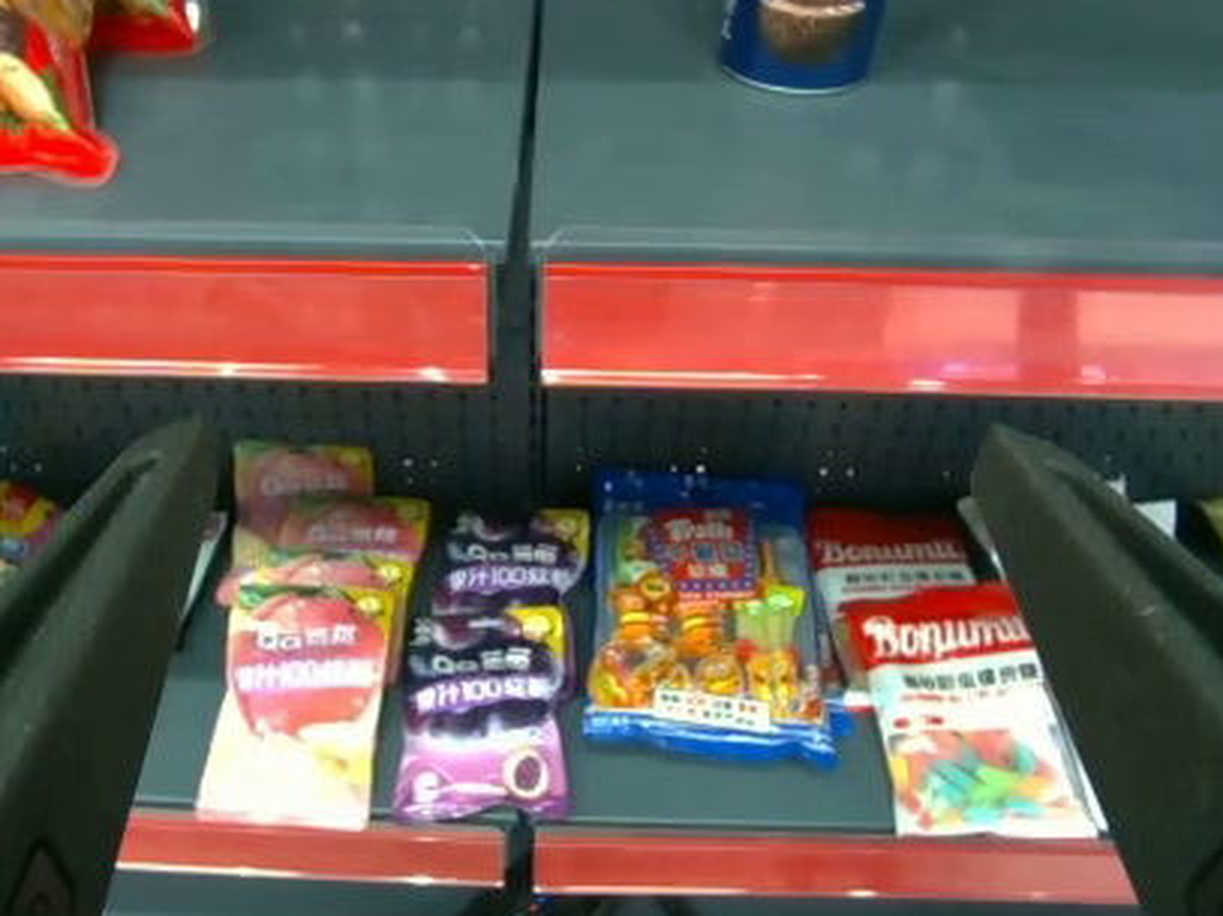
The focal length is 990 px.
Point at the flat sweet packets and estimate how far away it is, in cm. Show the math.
Position in the image: (710, 620)
Edges: (596, 610), (815, 622)
Span in the image = sqrt((815 - 596)**2 + (622 - 610)**2) = 219 px
True span ~ 14.9 cm
Depth = focal length * true span / span in the image = 990 * 14.9 / 219 = 67.4 cm
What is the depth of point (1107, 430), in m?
0.75
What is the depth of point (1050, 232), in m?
0.33
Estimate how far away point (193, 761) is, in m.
0.63
